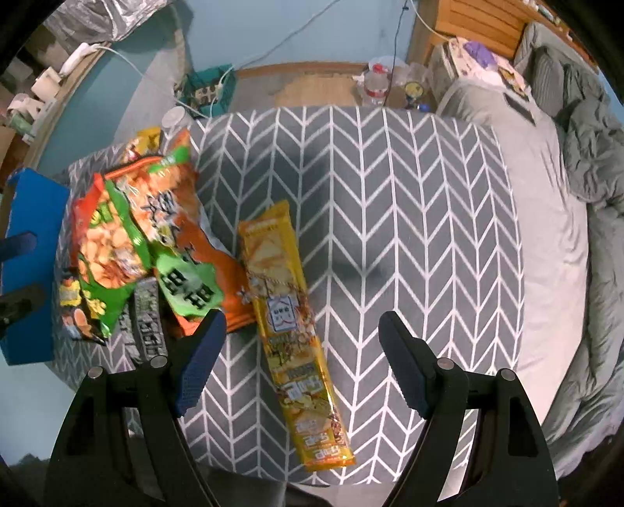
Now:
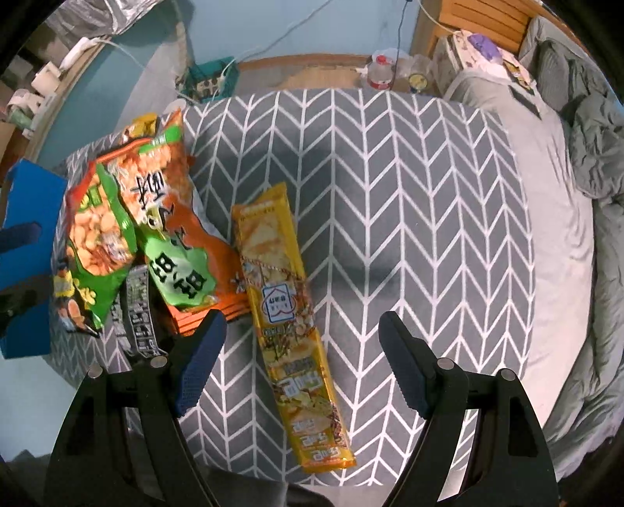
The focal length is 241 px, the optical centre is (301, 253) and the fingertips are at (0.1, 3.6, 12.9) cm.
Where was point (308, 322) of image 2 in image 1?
[310, 331]
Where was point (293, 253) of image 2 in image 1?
[295, 267]
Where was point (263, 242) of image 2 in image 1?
[268, 258]
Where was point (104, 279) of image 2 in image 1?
[115, 291]
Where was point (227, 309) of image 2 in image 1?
[234, 319]
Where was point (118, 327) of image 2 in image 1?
[126, 336]
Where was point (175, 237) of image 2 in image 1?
[185, 253]
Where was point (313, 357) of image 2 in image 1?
[314, 363]
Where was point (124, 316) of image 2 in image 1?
[133, 326]
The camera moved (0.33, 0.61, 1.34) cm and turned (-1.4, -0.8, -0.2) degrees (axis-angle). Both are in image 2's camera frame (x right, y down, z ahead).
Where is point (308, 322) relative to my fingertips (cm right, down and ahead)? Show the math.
Same point in image 1: (310, 331)
Lens distortion: small
Corrected for the turn = (310, 331) rotated by (1.4, 0.8, 0.2) degrees = (313, 325)
Parallax in x = 313 − 308 = 5 px, too small to triangulate
Depth by eye ≈ 14.3 cm
Right of the camera = (x − centre x) × depth / focal length = (308 − 301) × 14.3 / 241 = 0.4 cm
Down from the camera = (y − centre y) × depth / focal length = (322 − 253) × 14.3 / 241 = 4.1 cm
From the fingertips = (right, down, depth) − fingertips = (0.4, 4.1, 14.3) − (0.1, 3.6, 12.9) = (0.3, 0.5, 1.4) cm
Between the fingers? maybe
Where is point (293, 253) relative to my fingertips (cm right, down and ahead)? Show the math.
Same point in image 1: (295, 267)
Lens distortion: small
Corrected for the turn = (295, 267) rotated by (1.4, 0.8, 0.2) degrees = (298, 261)
Parallax in y = 261 − 253 = 8 px, too small to triangulate
Depth by eye ≈ 15.1 cm
Right of the camera = (x − centre x) × depth / focal length = (293 − 301) × 15.1 / 241 = -0.5 cm
Down from the camera = (y − centre y) × depth / focal length = (253 − 253) × 15.1 / 241 = 0.0 cm
From the fingertips = (right, down, depth) − fingertips = (-0.5, 0.0, 15.1) − (0.1, 3.6, 12.9) = (-0.6, -3.6, 2.2) cm
Between the fingers? no
